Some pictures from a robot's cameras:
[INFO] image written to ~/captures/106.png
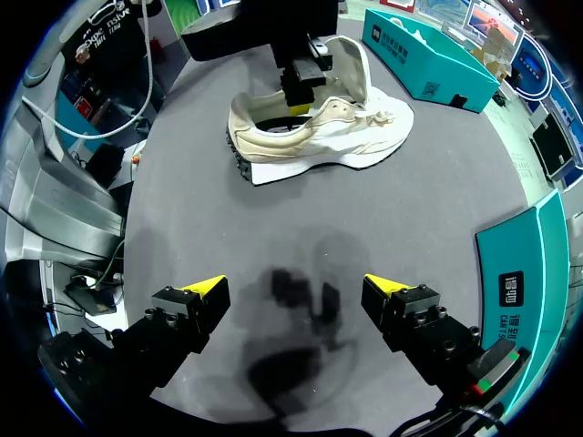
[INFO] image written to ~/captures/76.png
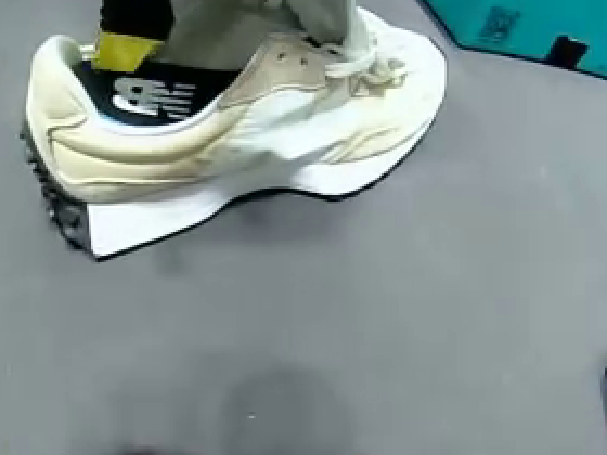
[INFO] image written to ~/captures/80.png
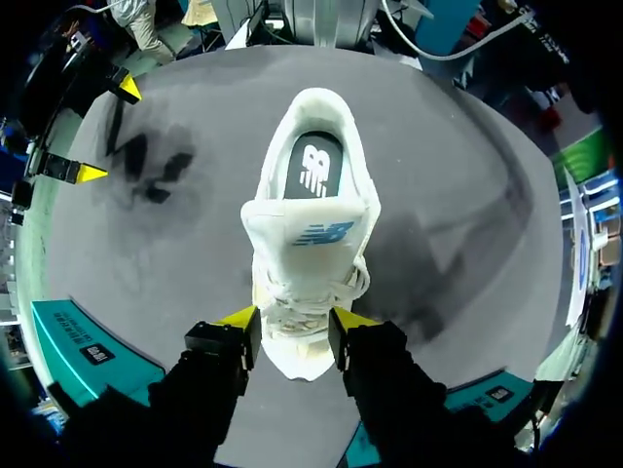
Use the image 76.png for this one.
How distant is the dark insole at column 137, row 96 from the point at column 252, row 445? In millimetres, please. About 186 mm.
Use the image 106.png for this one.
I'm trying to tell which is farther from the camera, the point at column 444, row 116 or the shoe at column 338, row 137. The point at column 444, row 116.
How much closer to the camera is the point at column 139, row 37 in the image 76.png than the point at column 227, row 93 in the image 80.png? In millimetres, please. 103 mm.
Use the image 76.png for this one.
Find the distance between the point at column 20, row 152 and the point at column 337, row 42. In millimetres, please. About 223 mm.
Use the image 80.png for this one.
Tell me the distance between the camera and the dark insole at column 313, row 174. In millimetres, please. About 208 mm.
